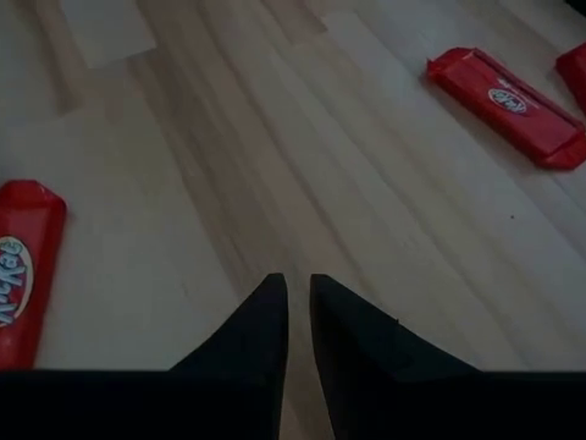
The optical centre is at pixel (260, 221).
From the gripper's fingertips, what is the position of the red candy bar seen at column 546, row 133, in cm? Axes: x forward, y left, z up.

(8.5, -12.9, 6.2)

